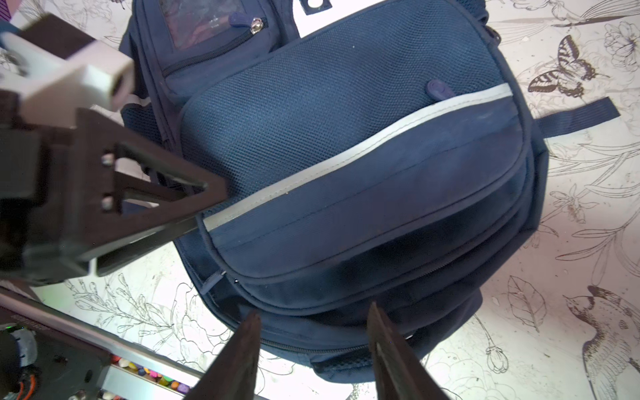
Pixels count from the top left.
Input: How should the jaws travel relative to themselves to get to the strap at (563, 122)? Report lengths in mm. Answer in JSON. Count right and down and forward as positive.
Output: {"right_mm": 267, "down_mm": -46, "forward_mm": 189}
Input: Where does the backpack at (367, 131) sit laterally compared with the fingertips? Report lengths in mm. Answer in JSON. Positive means right.
Output: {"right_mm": 37}
Input: Given the gripper's current pointing direction, how far ahead of the fingertips is the backpack at (367, 131)? Report lengths in mm. Answer in JSON.
Output: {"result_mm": 103}
